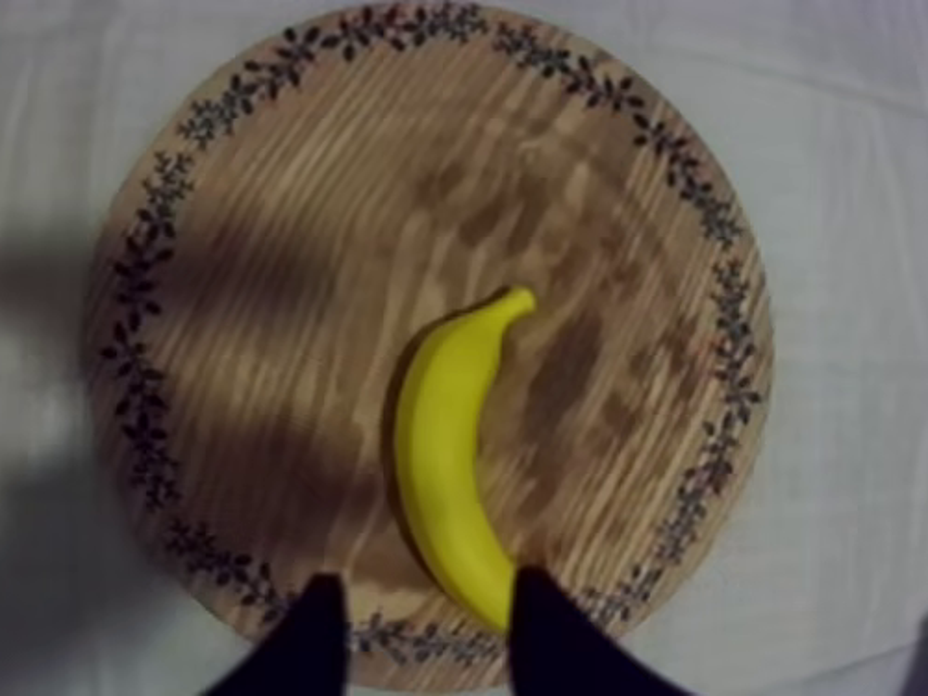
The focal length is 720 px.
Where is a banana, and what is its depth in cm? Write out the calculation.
Pixel: (454, 369)
Edge pixels: (449, 595), (468, 314)
Size in pixels = √((468 - 449)² + (595 - 314)²) = 282 px
Actual size ≈ 11.9 cm
Distance = focal length × actual size / size in pixels = 720 × 11.9 / 282 = 30.4 cm
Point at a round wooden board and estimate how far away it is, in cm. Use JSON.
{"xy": [423, 158], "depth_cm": 31.8}
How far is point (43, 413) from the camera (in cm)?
29.7
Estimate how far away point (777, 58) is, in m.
0.344
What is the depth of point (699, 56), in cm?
33.8
